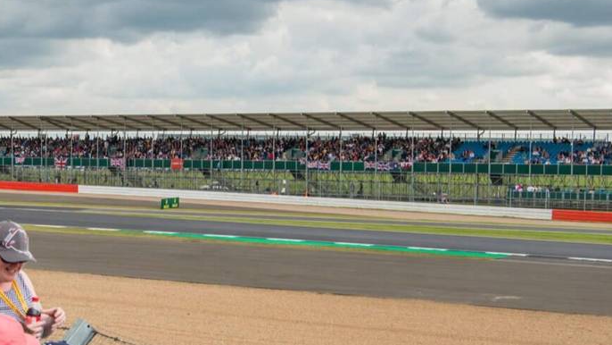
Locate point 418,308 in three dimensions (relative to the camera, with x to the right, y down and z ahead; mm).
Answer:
(1973, 2383, 15419)

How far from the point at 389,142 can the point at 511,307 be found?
4406 cm

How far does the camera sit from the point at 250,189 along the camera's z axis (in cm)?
5475

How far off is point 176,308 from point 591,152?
42.2 meters

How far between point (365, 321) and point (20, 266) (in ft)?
30.2

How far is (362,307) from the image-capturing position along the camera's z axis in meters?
15.4

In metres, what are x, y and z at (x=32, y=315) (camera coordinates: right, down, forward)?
(-1.68, 0.88, 5.33)

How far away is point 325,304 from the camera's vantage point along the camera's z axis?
15.6 meters

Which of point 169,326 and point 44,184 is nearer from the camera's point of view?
point 169,326

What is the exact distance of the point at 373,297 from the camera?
54.7 feet

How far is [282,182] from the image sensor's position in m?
54.1

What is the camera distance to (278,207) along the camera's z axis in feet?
164

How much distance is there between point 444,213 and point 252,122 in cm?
1414

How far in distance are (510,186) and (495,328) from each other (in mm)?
34580

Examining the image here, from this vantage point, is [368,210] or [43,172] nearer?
[368,210]

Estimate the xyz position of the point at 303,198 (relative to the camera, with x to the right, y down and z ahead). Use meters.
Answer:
(-0.14, 1.57, 52.15)

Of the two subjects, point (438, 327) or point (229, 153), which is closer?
point (438, 327)

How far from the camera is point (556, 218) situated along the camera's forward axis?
44476 mm

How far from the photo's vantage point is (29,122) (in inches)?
2436

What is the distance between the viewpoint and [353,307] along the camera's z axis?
15389mm

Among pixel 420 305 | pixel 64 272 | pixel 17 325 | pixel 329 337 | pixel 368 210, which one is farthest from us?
pixel 368 210

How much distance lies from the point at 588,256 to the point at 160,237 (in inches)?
518

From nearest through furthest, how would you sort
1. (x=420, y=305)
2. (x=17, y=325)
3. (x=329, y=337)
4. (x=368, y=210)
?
(x=17, y=325)
(x=329, y=337)
(x=420, y=305)
(x=368, y=210)
